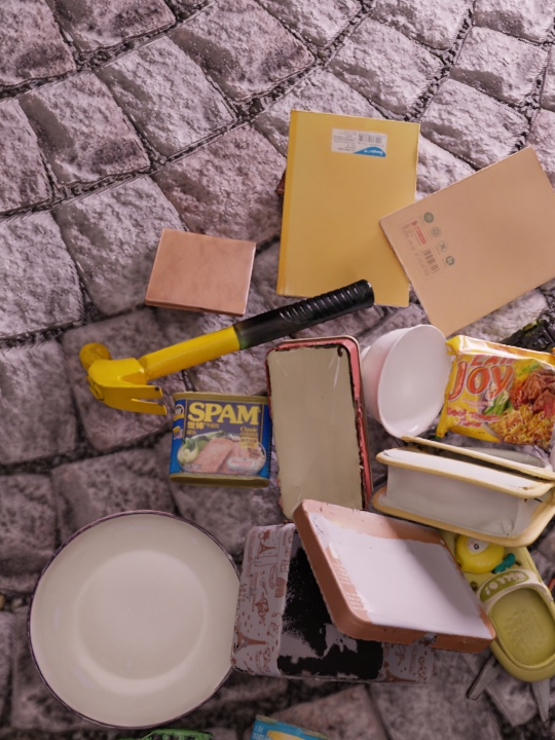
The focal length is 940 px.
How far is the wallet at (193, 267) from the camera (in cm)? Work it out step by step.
Endpoints: (152, 265), (250, 281)
True span ≈ 10.2 cm
Apparent span = √((250 - 152)² + (281 - 265)²) = 99 px
Depth = focal length · true span / apparent span = 940 · 10.2 / 99 = 96.8 cm
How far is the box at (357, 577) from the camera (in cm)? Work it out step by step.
Endpoints: (235, 628), (493, 628)
True span ≈ 22.3 cm
Apparent span = 493 - 235 = 258 px
Depth = focal length · true span / apparent span = 940 · 22.3 / 258 = 81.2 cm
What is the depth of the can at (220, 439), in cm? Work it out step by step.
Endpoints: (171, 439), (271, 439)
True span ≈ 9.8 cm
Apparent span = 271 - 171 = 100 px
Depth = focal length · true span / apparent span = 940 · 9.8 / 100 = 92.1 cm
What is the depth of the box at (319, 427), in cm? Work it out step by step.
Endpoints: (312, 338), (328, 503)
True span ≈ 15.7 cm
Apparent span = √((328 - 312)² + (503 - 338)²) = 166 px
Depth = focal length · true span / apparent span = 940 · 15.7 / 166 = 88.9 cm
